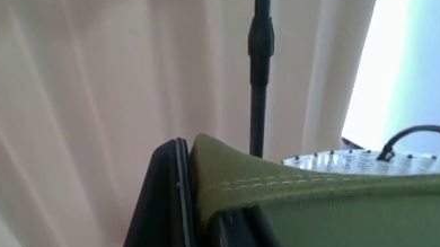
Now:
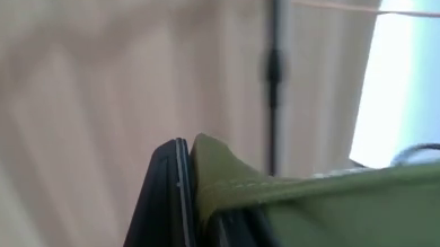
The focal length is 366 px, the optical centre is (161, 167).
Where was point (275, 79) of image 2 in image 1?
[266, 53]
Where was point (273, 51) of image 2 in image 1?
[263, 20]
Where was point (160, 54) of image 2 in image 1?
[137, 22]
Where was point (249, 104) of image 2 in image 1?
[236, 79]
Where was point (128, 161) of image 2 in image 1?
[103, 141]
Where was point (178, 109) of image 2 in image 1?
[158, 85]
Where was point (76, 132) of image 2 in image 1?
[43, 110]
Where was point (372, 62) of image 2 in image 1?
[368, 35]
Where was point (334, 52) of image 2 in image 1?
[328, 23]
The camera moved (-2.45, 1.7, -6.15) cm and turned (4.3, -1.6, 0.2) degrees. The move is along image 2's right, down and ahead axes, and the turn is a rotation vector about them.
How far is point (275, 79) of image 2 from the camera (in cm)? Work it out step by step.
Same point in image 1: (266, 53)
Lens distortion: small
Corrected for the turn = (266, 53) rotated by (-4.3, 1.6, -0.2) degrees = (275, 81)
Disparity in y = 81 - 79 = 2 px, too small to triangulate
Estimated depth ~ 54.9 cm
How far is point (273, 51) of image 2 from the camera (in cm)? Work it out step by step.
Same point in image 1: (263, 20)
Lens distortion: small
Corrected for the turn = (263, 20) rotated by (-4.3, 1.6, -0.2) degrees = (271, 50)
Disparity in x = 271 - 273 = -2 px, too small to triangulate
Estimated depth ~ 53.5 cm
